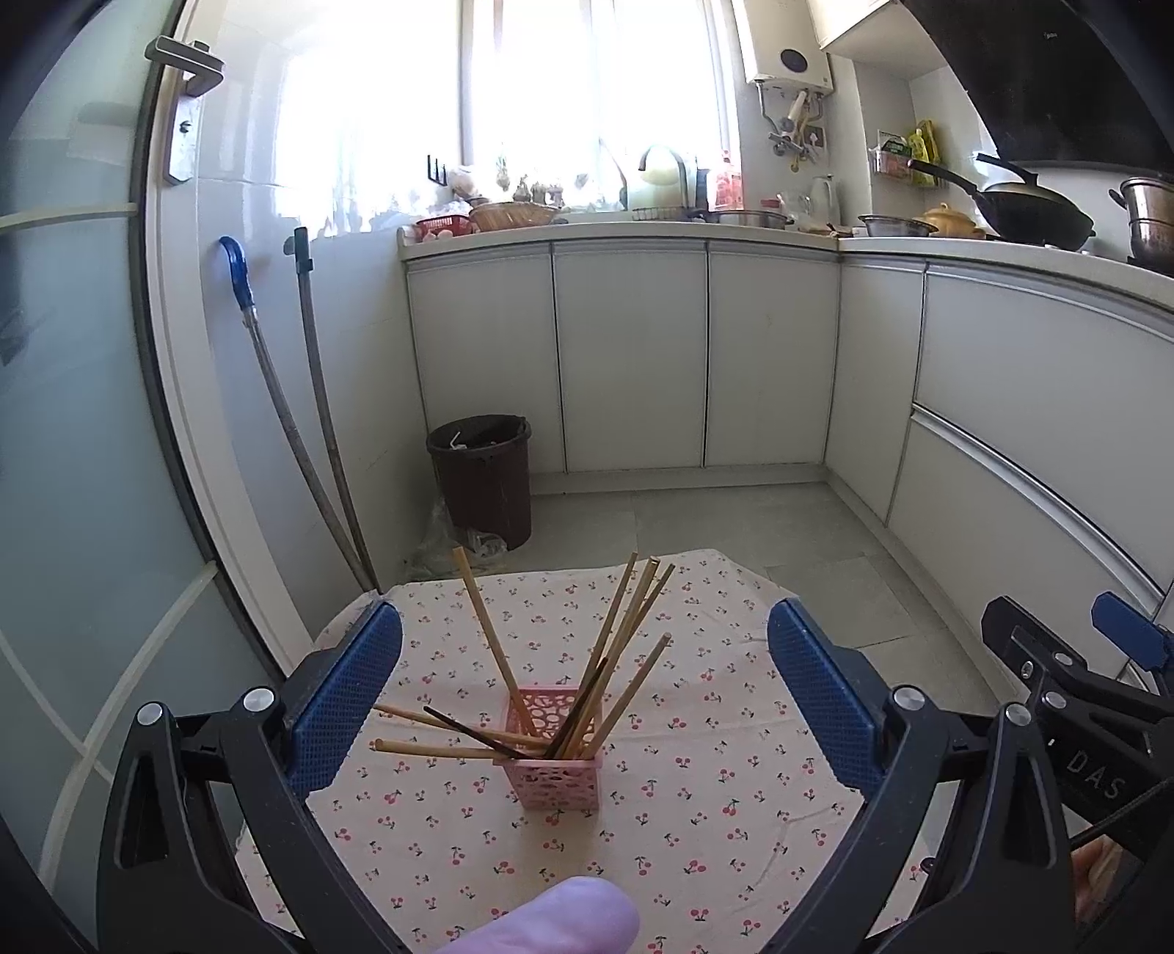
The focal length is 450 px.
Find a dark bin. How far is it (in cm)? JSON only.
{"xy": [478, 455], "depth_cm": 99.4}
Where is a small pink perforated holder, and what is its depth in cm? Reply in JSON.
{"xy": [544, 783], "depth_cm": 29.1}
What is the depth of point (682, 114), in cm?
133.9
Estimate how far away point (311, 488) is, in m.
0.561
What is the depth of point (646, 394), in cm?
122.9
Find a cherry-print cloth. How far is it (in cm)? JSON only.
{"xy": [723, 813], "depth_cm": 29.8}
